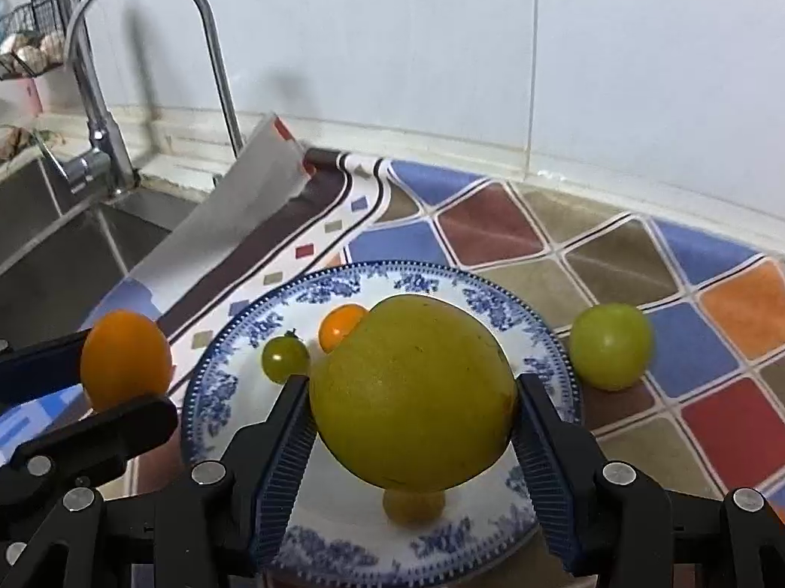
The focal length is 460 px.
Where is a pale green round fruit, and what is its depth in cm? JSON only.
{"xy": [613, 337], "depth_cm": 22.5}
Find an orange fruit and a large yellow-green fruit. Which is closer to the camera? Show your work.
Orange fruit: pixel (128, 354), depth ≈ 12.2 cm
Large yellow-green fruit: pixel (412, 401), depth ≈ 9.6 cm
Comparison: 9.6 < 12.2
Closer to the camera: large yellow-green fruit
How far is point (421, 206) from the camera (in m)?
0.388
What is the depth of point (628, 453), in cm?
21.1
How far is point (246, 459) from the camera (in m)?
0.082
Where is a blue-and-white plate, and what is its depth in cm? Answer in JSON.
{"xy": [340, 544], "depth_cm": 17.8}
